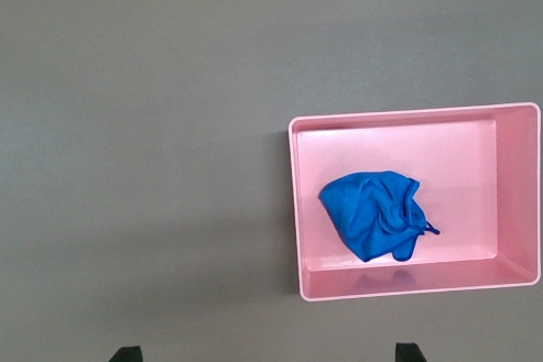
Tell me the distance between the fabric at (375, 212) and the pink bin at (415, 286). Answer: 11.7 cm
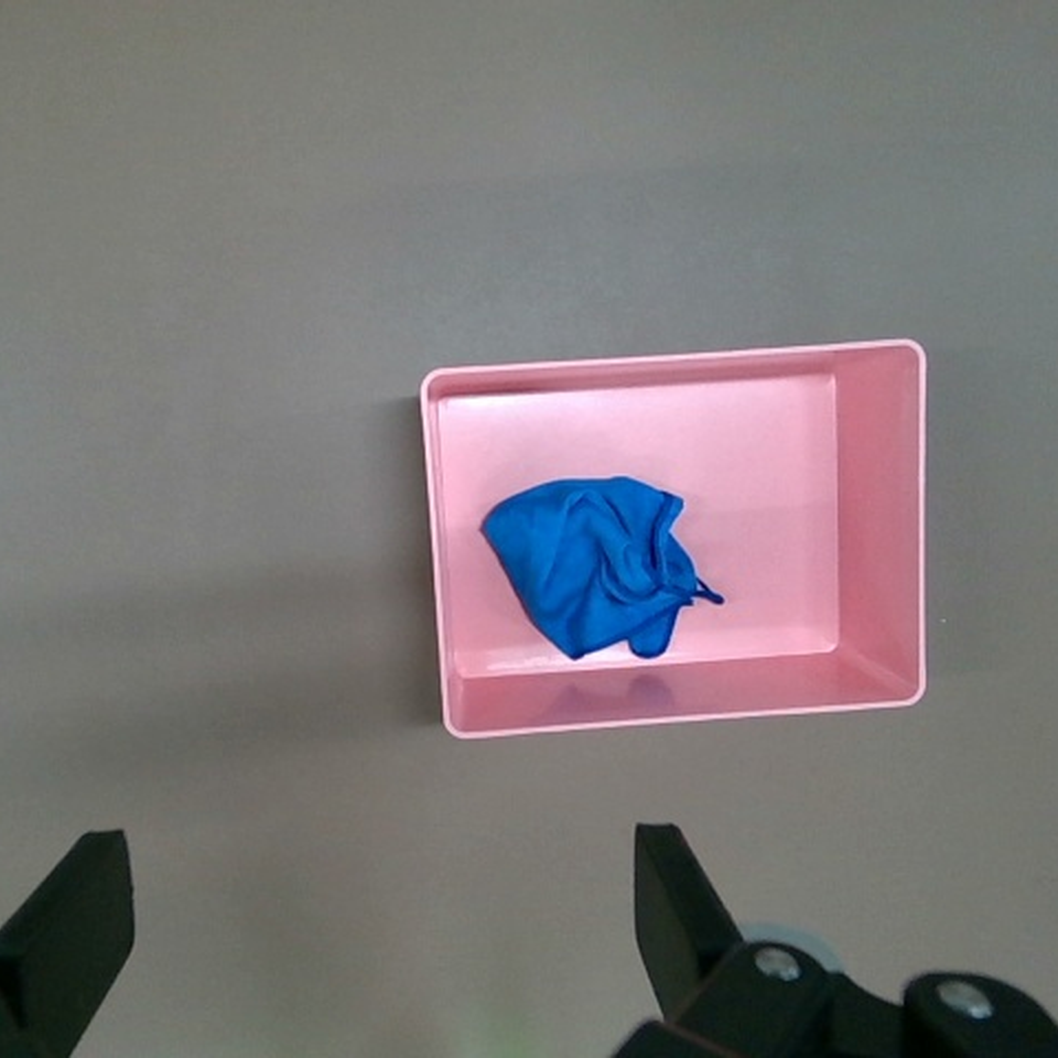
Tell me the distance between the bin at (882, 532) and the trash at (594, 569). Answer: 20.3 cm
